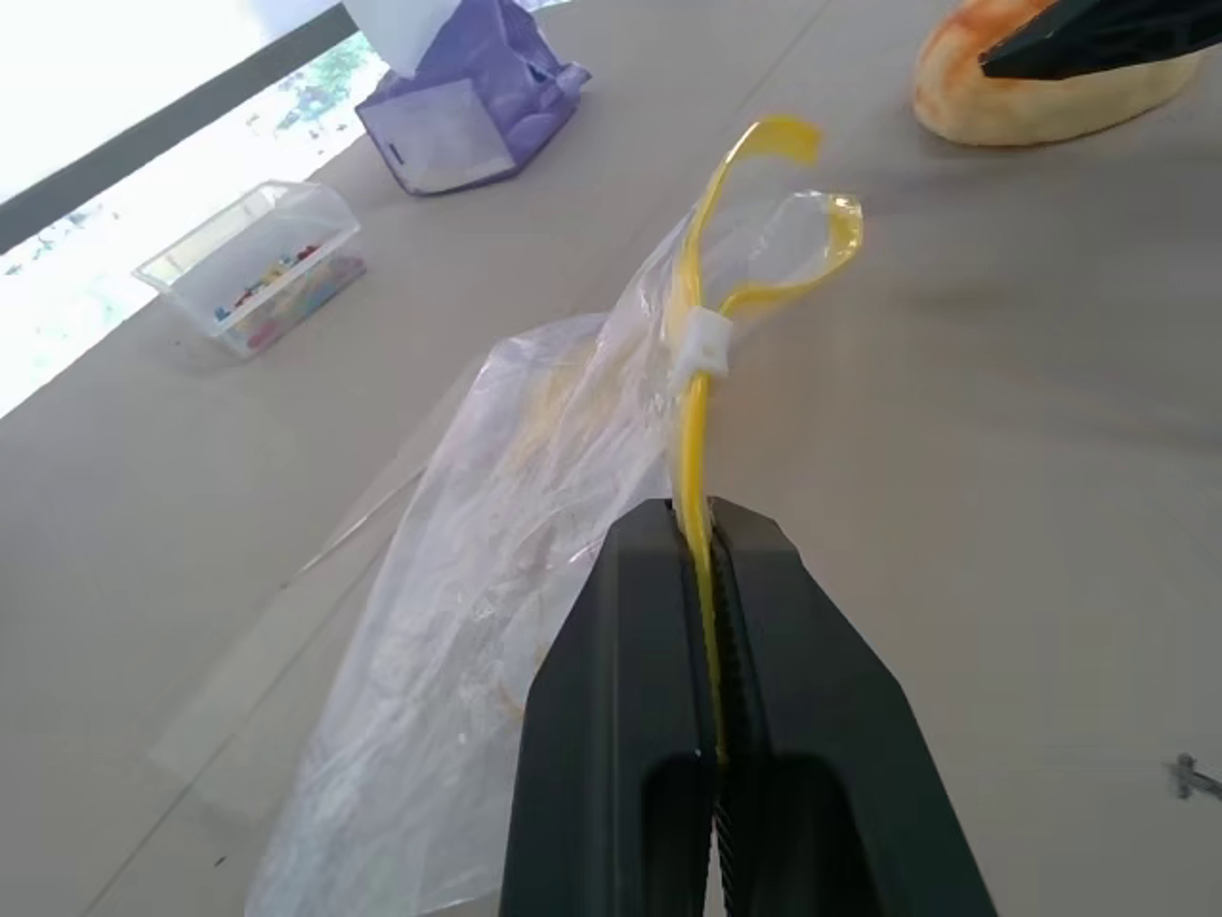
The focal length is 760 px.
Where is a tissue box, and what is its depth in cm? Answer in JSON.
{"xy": [468, 104], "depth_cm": 41.2}
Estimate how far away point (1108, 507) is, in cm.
15.9
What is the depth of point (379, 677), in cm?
20.4
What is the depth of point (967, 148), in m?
0.280
